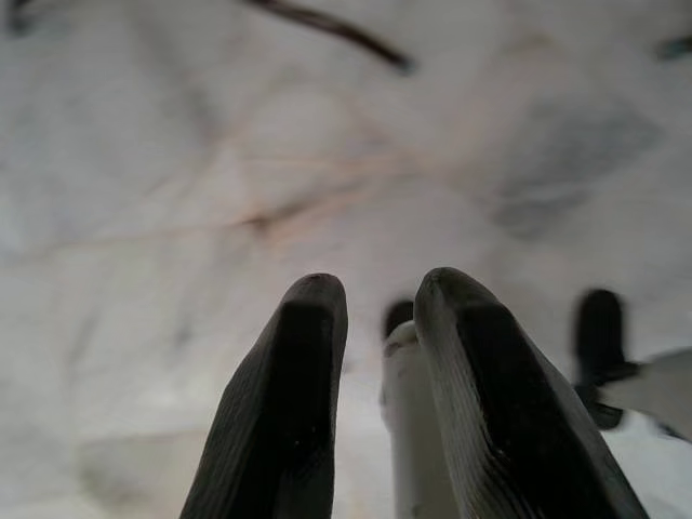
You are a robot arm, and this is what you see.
how far away is pixel (160, 164) from the camera in this shot
Tell me briefly.
The camera depth at pixel (160, 164) is 75.3 centimeters.

Compute the norm of the vector from pixel (226, 327) to pixel (213, 350). Answer in a sentence.
Measured in 3D, the distance from pixel (226, 327) to pixel (213, 350) is 4.5 centimeters.

Tell me the distance from the viewpoint to pixel (226, 327). Tell me briefly.
Pixel (226, 327) appears at a camera distance of 70.2 centimeters.

How far back from the lens is pixel (31, 329)? Tell me briefly.
Measured from the camera, pixel (31, 329) is 77.6 centimeters away.

For the log: distance between pixel (160, 164) and pixel (328, 262)? Answer in a sentence.
The real-world distance between pixel (160, 164) and pixel (328, 262) is approximately 34.4 centimeters.

What's the 3D distance pixel (163, 385) to pixel (31, 329)? Tell me briefly.
Straight-line distance, pixel (163, 385) to pixel (31, 329): 27.7 centimeters.

At what distance from the camera does pixel (328, 262) appear? Answer in a sentence.
Seen from the camera, pixel (328, 262) lies at a depth of 68.0 centimeters.

